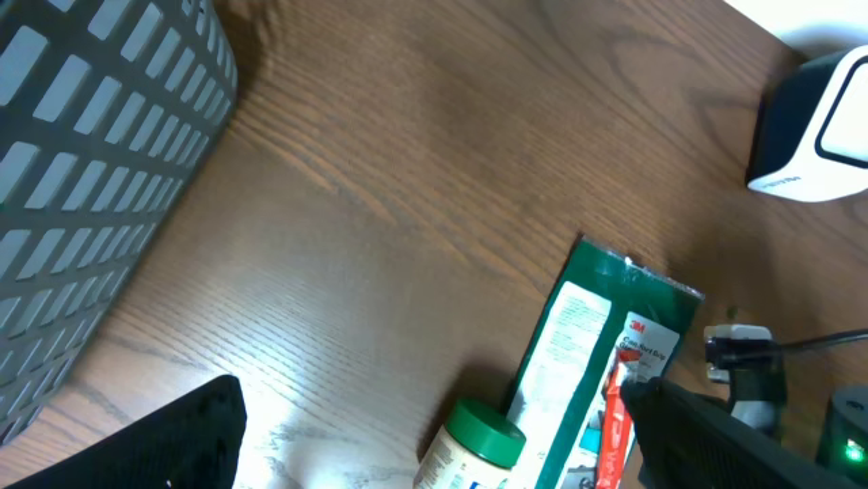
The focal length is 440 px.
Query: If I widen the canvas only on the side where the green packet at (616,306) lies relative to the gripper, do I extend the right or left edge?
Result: right
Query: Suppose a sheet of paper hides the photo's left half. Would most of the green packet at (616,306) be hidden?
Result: no
